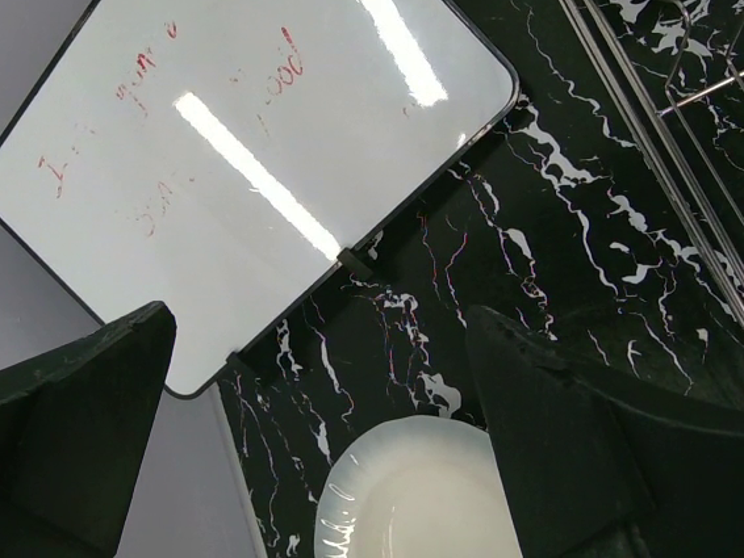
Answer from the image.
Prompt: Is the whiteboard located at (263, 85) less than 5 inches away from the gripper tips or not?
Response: no

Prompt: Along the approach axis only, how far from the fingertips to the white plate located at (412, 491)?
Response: I'd say 2.6 centimetres.

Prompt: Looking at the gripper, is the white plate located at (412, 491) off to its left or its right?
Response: Right.

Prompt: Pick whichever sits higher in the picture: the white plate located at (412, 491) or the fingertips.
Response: In the picture, the fingertips appear higher than the white plate located at (412, 491).

